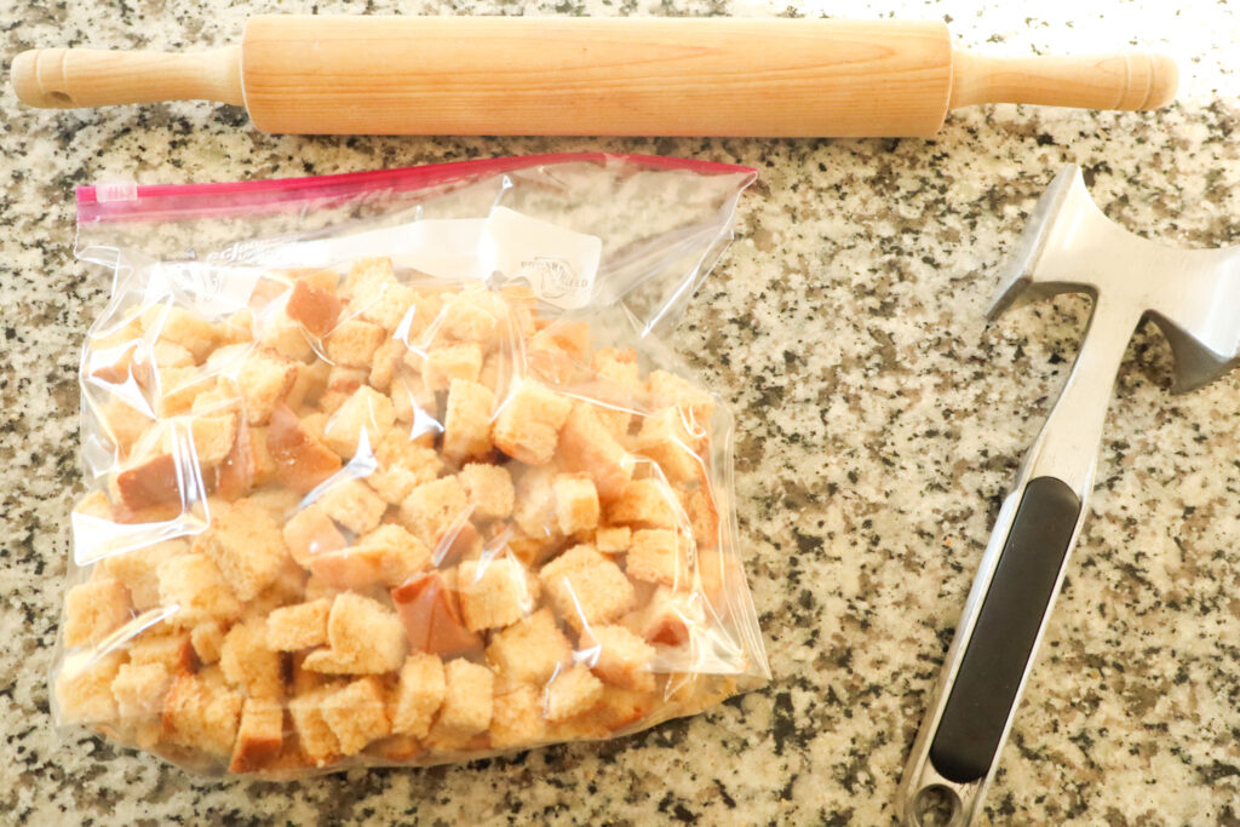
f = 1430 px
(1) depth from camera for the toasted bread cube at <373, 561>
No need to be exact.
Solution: 46 centimetres
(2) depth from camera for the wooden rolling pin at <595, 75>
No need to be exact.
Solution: 59 centimetres
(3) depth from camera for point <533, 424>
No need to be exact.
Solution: 49 centimetres
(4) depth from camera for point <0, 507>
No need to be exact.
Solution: 56 centimetres
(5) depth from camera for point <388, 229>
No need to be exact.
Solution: 58 centimetres
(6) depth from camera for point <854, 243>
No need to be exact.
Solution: 61 centimetres
